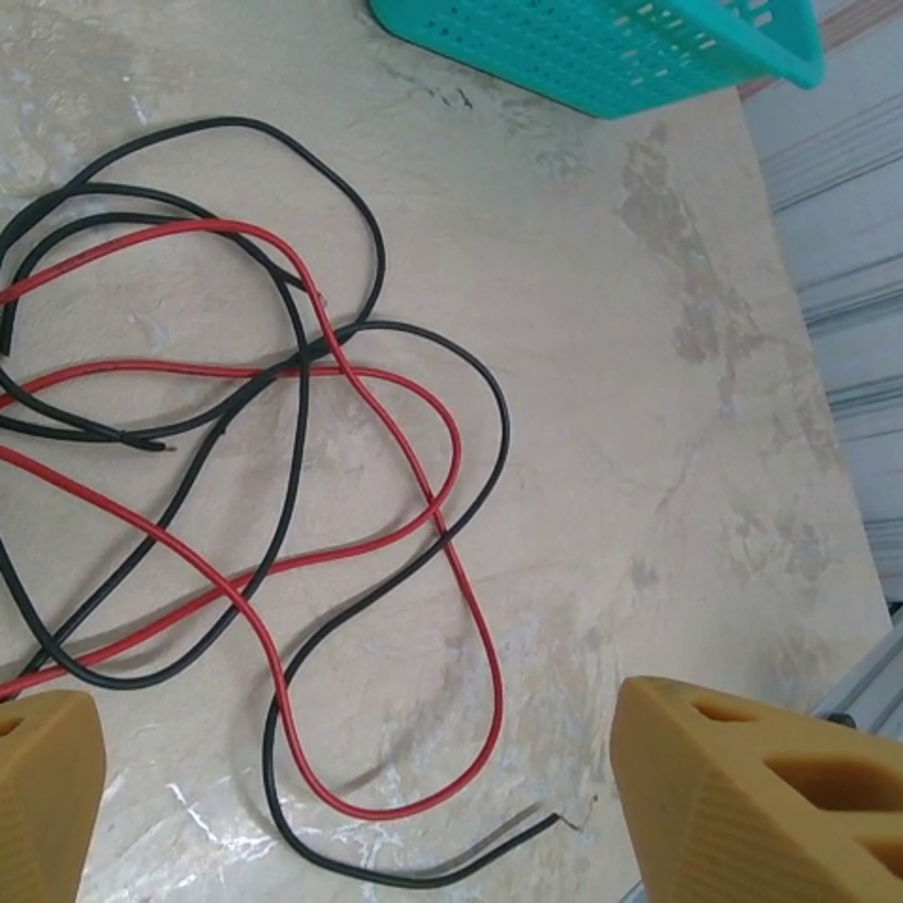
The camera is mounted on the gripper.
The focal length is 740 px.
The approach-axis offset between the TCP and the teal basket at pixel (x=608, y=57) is 32.9 cm.
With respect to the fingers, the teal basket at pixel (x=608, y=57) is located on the right.
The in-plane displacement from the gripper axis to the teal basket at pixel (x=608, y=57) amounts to 12.4 cm right and 8.7 cm up.
